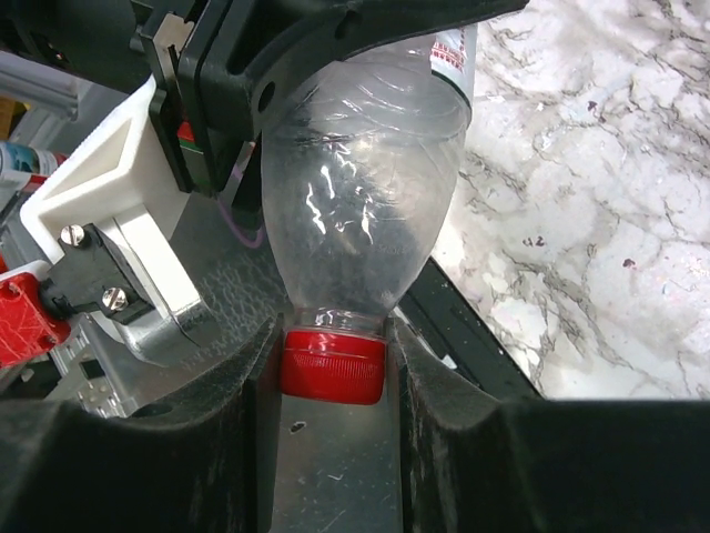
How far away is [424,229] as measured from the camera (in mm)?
136

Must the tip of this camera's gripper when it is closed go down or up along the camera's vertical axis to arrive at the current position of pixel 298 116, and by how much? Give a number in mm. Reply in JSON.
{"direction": "up", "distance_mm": 66}

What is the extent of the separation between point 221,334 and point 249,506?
1.689 feet

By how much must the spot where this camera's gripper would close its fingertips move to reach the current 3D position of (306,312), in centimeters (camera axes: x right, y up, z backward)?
(-1.0, 0.7, 1.8)

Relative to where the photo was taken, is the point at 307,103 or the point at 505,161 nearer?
the point at 307,103

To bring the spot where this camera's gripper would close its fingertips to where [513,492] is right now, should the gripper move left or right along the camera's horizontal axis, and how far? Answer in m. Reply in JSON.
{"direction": "right", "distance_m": 0.021}

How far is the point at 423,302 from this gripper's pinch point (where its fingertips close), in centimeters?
33.4

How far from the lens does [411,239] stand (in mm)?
134

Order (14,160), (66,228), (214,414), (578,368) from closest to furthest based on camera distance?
(214,414), (66,228), (578,368), (14,160)

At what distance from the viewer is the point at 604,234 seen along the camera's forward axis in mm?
405

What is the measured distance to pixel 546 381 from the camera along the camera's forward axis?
1.401ft

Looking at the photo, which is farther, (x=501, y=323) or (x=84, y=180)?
(x=501, y=323)

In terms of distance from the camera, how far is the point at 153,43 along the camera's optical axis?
0.10m

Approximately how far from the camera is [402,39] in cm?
13.4

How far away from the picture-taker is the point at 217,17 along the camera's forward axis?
0.10m

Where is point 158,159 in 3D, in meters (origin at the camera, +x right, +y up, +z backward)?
(-0.058, 0.032, -0.125)

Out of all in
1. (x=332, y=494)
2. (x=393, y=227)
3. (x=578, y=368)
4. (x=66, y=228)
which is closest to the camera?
(x=66, y=228)

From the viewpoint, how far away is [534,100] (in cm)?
42.7

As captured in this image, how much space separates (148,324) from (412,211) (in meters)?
0.08

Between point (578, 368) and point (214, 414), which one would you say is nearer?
point (214, 414)

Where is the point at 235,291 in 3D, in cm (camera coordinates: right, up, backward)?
(-16.0, -2.8, -56.6)

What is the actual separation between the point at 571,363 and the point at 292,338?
37.5cm

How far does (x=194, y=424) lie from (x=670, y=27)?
50.0cm

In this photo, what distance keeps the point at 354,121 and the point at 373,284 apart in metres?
0.05

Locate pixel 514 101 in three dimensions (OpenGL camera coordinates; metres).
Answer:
(0.157, 0.169, -0.434)

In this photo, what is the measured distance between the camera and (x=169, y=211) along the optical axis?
0.14 metres

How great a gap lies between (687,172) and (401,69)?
1.219 feet
